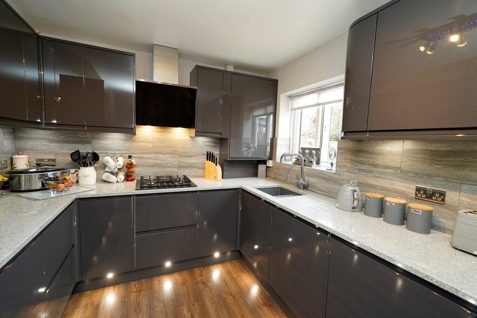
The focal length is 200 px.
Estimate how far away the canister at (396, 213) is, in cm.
128.9
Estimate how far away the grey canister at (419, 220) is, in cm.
117.1
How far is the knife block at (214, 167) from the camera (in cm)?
254.1
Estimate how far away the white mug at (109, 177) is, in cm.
210.2
